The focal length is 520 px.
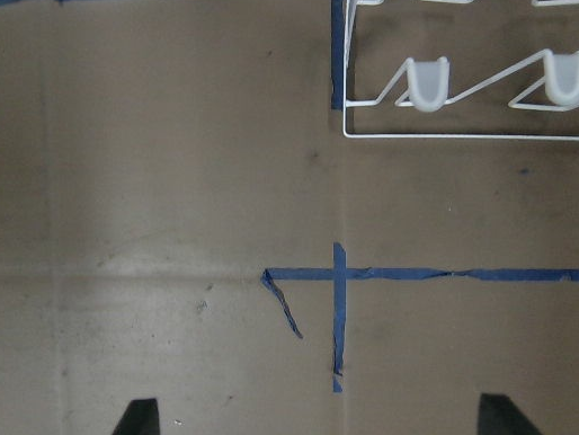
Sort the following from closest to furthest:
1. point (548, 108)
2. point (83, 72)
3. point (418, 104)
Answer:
point (418, 104) → point (548, 108) → point (83, 72)

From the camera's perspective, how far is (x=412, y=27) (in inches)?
16.43

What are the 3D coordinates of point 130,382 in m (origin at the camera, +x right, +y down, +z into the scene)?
(-0.141, 0.146, 0.460)

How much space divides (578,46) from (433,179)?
148 millimetres

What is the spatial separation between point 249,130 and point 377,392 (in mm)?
245

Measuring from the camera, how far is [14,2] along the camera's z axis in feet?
1.453

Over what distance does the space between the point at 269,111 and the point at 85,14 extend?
0.177 meters

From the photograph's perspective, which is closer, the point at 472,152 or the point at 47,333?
the point at 472,152

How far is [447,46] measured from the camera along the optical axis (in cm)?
41.6

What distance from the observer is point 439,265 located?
1.410ft

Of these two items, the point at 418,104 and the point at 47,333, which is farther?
the point at 47,333

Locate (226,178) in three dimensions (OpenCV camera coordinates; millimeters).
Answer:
(-52, -33, 439)

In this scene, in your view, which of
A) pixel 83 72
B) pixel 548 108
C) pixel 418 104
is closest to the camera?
pixel 418 104

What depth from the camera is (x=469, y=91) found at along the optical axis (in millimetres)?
408

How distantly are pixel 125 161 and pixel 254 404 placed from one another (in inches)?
9.28

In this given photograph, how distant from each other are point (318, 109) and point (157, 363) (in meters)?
0.258

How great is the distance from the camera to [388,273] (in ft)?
1.423

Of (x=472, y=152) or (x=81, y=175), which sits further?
(x=81, y=175)

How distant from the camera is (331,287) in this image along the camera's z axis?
1.439 feet

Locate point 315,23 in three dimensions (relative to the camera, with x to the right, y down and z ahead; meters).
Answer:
(0.021, -0.157, 0.423)

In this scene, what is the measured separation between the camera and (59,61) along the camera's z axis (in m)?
0.443

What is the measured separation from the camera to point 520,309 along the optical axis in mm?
427

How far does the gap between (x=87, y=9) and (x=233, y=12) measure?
12.5 cm
